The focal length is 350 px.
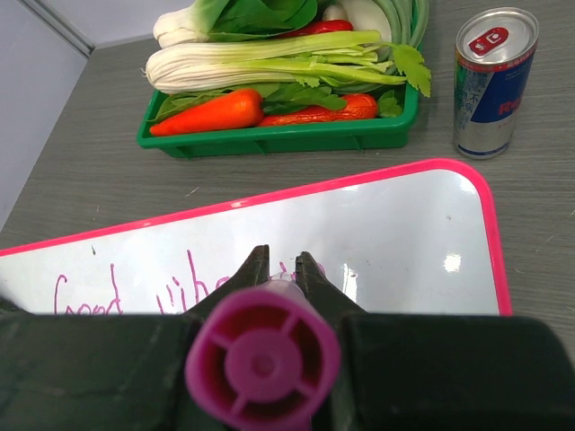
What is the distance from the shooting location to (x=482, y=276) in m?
0.165

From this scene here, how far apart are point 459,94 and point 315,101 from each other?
14.4 cm

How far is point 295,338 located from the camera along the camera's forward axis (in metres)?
0.046

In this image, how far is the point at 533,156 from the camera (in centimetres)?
33.3

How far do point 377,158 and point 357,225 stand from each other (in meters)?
0.227

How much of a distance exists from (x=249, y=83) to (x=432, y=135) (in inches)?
8.87

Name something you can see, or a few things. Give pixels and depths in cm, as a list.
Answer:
- magenta marker (262, 360): 4.5 cm

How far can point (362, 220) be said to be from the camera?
0.189 meters

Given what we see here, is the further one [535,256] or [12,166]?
[12,166]

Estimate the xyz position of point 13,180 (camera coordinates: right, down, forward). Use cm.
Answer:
(-56.2, -7.2, 70.8)

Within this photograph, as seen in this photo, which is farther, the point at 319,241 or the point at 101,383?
the point at 319,241

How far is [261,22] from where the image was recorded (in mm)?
358

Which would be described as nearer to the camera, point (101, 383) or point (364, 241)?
point (101, 383)

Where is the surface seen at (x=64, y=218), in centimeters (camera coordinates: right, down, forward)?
(-37.7, 0.6, 58.5)

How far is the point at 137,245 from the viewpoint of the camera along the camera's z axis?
25.0cm

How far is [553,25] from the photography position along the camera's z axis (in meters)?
0.374

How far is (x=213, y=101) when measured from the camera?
0.418 metres

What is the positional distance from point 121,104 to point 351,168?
476mm
